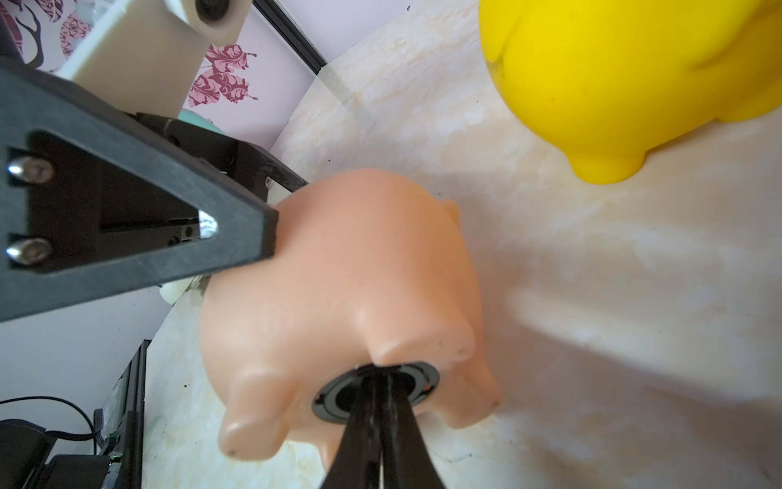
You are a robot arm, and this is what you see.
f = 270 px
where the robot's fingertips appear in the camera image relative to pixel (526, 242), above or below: Below.
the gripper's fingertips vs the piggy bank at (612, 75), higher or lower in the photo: Lower.
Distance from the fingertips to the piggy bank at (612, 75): 123mm.
